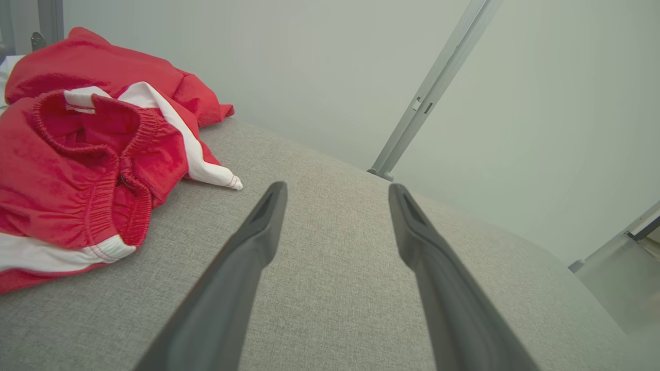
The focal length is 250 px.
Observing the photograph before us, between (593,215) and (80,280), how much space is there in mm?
1380

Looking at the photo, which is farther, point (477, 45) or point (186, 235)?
point (477, 45)

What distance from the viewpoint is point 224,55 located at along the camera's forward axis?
0.674 m

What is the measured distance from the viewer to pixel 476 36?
63.8cm

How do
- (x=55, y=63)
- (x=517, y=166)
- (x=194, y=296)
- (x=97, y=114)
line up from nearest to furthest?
(x=194, y=296) → (x=97, y=114) → (x=55, y=63) → (x=517, y=166)

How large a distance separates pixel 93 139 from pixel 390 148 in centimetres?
71.4

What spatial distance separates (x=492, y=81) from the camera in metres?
0.693

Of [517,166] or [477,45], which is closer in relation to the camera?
[477,45]

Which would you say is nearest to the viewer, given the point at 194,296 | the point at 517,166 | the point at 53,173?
the point at 194,296

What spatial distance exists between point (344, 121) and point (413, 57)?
25.1 cm

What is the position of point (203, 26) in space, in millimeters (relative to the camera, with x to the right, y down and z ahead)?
(-326, -393, 639)

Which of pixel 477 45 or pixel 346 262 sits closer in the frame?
pixel 346 262

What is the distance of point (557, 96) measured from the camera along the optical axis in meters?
0.701

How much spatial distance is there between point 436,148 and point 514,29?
0.364 m

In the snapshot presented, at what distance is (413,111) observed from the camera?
74.1 cm

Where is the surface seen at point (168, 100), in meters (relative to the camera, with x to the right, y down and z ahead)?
(-0.173, -0.083, 0.266)

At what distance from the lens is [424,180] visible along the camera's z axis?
2.843ft

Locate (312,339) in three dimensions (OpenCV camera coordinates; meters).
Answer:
(-0.014, 0.132, 0.203)

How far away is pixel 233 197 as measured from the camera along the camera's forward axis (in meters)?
0.285

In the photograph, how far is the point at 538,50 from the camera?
0.646m

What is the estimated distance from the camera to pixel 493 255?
16.81 inches

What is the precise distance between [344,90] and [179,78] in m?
0.451

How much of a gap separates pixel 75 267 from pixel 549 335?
0.517 meters
